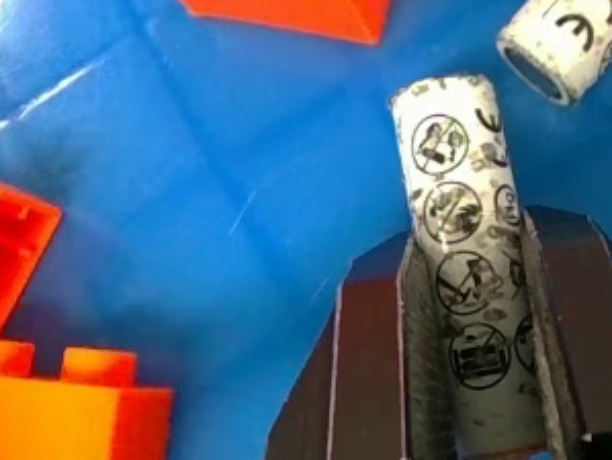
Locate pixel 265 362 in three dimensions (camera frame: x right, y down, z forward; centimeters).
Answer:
(-0.6, 1.9, 11.8)

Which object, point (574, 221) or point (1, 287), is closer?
point (574, 221)

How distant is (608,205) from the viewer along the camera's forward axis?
10.7 centimetres

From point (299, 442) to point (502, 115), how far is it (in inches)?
2.43

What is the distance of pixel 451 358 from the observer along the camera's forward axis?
0.304 feet

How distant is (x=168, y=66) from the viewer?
130 millimetres

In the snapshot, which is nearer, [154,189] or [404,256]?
[404,256]

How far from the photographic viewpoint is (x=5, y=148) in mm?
136

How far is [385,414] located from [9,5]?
106 mm

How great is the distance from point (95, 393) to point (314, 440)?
47 millimetres

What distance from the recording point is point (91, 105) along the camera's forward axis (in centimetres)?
13.3

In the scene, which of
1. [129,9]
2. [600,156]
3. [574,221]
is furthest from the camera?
[129,9]

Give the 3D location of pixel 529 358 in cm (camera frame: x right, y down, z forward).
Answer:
(2.6, 1.5, 9.1)

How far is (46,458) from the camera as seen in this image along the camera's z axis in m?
0.107

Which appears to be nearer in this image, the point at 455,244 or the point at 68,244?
the point at 455,244

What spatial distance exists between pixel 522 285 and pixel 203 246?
5.1 cm

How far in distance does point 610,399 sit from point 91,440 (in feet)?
0.224

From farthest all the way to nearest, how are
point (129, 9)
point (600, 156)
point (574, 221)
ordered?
point (129, 9) > point (600, 156) > point (574, 221)

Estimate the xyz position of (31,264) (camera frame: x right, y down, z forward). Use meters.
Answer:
(-0.041, 0.005, 0.128)

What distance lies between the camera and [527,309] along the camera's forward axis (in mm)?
92

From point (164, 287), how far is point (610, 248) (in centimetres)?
6.9

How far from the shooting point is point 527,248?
0.089 m

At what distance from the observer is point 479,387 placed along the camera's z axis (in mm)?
91
